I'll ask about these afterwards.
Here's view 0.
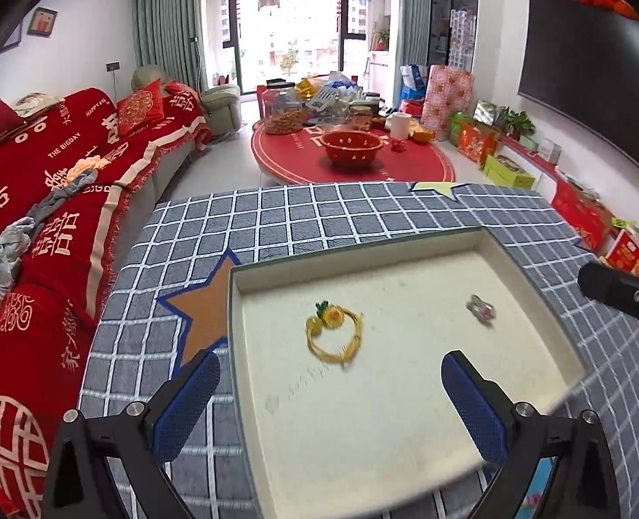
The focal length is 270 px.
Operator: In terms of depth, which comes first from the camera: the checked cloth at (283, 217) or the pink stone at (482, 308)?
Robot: the pink stone
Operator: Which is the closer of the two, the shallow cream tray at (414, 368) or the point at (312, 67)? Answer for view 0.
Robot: the shallow cream tray at (414, 368)
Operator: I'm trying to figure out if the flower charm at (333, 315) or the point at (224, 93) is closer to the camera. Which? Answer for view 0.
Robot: the flower charm at (333, 315)
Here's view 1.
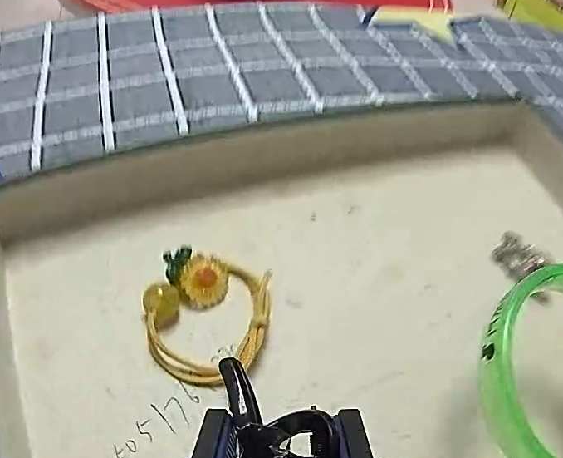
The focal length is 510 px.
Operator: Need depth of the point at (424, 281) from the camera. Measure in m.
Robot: 0.212 m
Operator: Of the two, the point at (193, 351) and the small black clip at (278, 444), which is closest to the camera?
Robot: the small black clip at (278, 444)
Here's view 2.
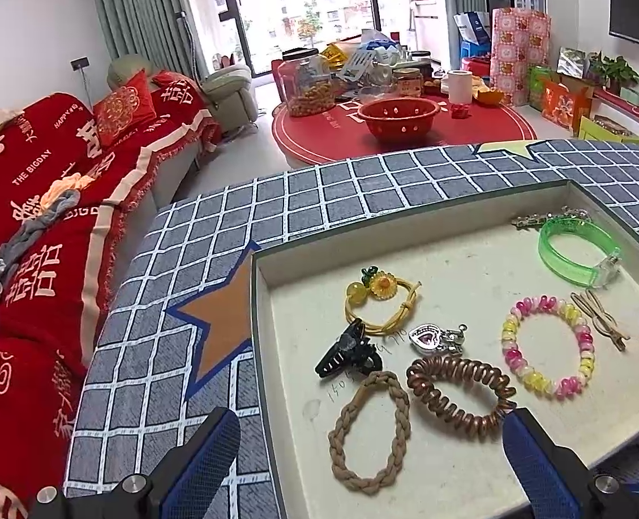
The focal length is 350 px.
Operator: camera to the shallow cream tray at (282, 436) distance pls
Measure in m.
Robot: 0.164 m
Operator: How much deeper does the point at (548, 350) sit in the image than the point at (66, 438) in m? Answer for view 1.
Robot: 0.044 m
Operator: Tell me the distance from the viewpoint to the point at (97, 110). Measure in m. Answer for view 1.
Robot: 0.268 m
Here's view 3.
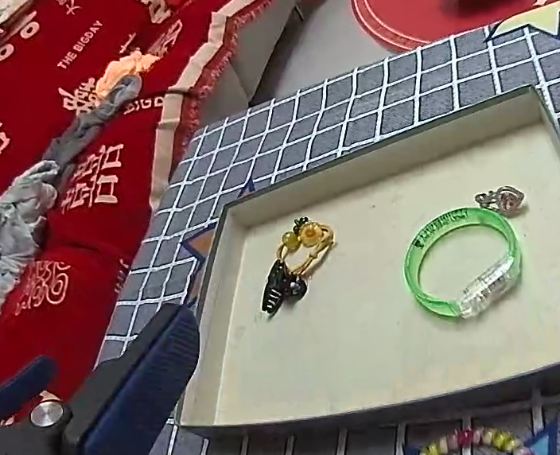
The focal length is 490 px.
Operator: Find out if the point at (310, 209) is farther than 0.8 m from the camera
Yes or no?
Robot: no
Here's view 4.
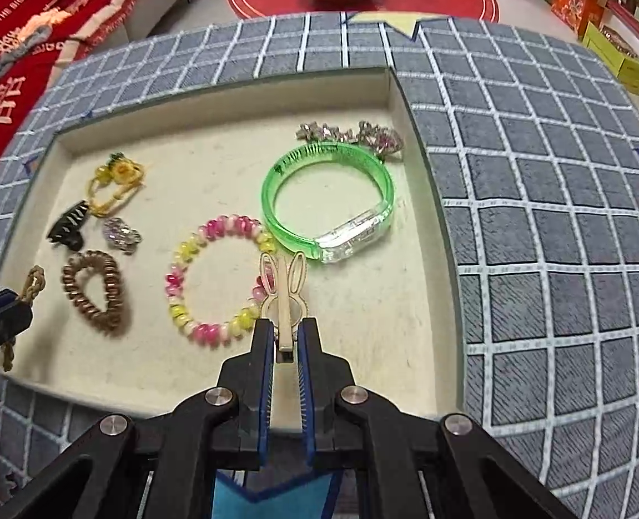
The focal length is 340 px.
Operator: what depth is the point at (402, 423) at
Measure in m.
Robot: 0.070 m
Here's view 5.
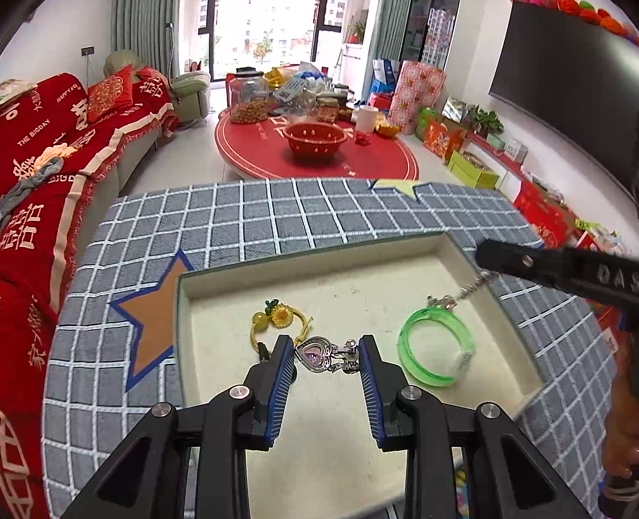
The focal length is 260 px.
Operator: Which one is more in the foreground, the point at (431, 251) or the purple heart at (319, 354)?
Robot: the purple heart at (319, 354)
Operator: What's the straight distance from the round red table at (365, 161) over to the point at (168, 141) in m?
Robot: 1.880 m
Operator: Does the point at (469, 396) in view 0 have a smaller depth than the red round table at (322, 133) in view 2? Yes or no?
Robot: yes
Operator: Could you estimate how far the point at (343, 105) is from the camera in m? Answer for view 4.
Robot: 0.224 m
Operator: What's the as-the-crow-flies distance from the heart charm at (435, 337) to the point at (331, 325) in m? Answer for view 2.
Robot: 0.069 m
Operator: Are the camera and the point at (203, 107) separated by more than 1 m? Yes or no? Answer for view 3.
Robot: yes
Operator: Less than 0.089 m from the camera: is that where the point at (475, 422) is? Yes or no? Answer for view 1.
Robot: no
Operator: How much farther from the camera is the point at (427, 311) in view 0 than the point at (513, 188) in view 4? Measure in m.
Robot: 0.038 m
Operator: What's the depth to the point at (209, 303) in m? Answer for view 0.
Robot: 0.247 m
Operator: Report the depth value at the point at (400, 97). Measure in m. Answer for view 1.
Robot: 0.306 m
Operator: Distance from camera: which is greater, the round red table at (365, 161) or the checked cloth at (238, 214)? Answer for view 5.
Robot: the round red table
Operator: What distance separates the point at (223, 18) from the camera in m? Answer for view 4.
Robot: 1.387 m
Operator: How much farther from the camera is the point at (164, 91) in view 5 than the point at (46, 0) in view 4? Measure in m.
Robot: 0.497 m
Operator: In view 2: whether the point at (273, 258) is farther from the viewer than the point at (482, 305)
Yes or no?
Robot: yes
